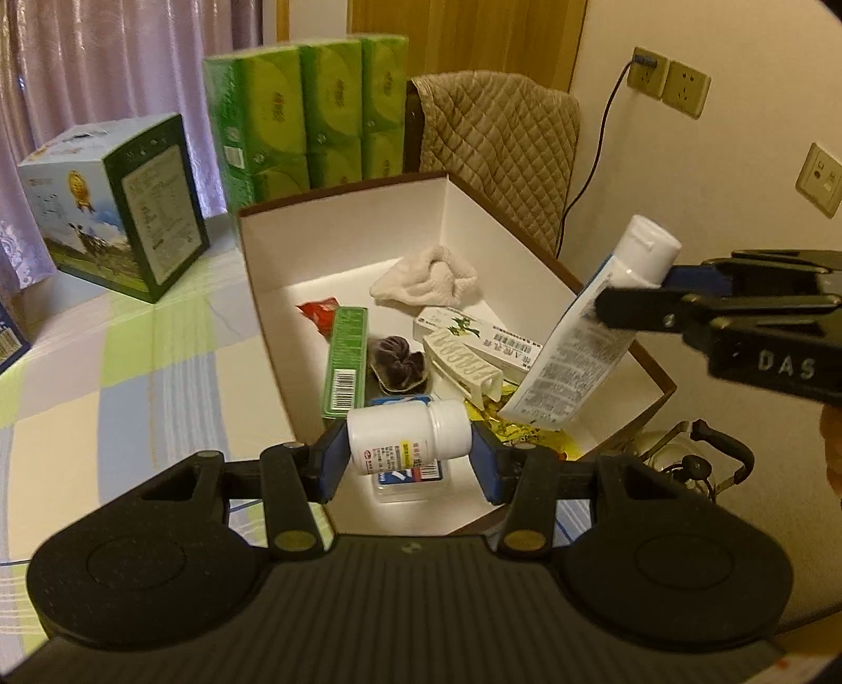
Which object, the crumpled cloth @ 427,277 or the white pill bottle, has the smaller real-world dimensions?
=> white pill bottle
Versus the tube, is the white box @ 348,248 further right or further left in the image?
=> left
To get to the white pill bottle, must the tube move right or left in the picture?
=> left
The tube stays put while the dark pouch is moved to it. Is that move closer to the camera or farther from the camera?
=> closer
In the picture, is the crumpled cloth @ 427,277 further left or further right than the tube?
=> left
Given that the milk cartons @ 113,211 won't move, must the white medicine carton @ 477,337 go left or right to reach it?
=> left
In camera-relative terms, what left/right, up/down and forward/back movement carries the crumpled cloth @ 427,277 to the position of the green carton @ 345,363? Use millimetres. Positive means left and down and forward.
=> (+69, +82, -85)
